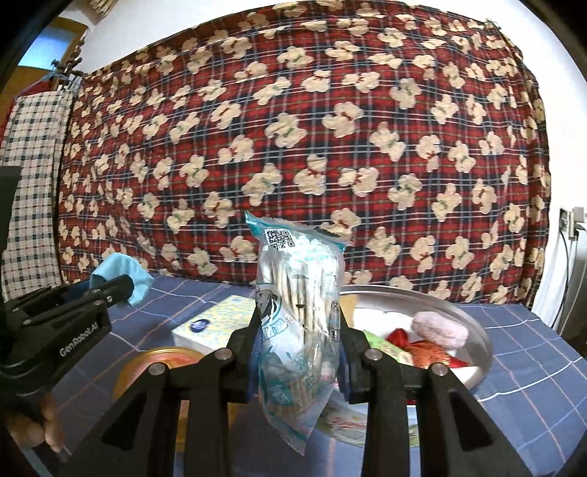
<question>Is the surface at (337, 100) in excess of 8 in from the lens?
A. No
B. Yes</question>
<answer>B</answer>
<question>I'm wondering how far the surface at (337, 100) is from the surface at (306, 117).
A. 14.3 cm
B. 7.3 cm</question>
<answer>B</answer>
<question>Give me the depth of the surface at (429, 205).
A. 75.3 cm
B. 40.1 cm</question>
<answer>B</answer>
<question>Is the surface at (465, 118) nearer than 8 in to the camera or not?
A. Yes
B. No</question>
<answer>B</answer>
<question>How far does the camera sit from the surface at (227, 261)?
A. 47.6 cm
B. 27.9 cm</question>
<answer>A</answer>
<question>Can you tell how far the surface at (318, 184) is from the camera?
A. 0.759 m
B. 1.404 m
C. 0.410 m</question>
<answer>C</answer>
